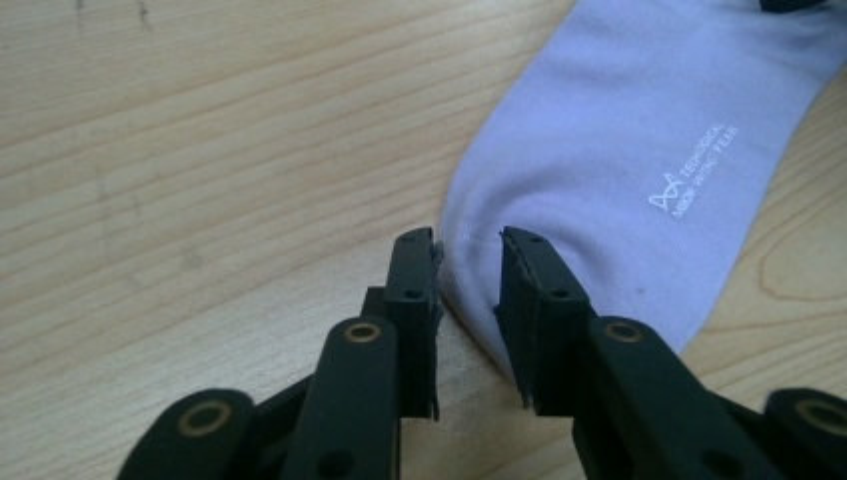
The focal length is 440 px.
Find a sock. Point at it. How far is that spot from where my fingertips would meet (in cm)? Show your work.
Where the fingertips would meet: pixel (460, 269), depth ≈ 11.4 cm
Sock: pixel (622, 159), depth ≈ 11.6 cm
Ahead = object depth - fingertip depth = 11.6 - 11.4 = 0.2 cm
Right of the fingertips ≈ 4.4 cm
Down from the fingertips ≈ -2.9 cm
Distance = √(ahead² + right² + down²) = √(0.2² + 4.4² + (-2.9)²) = 5.3 cm
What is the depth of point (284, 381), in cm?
10.8
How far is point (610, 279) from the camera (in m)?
0.100
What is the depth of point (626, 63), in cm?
14.2
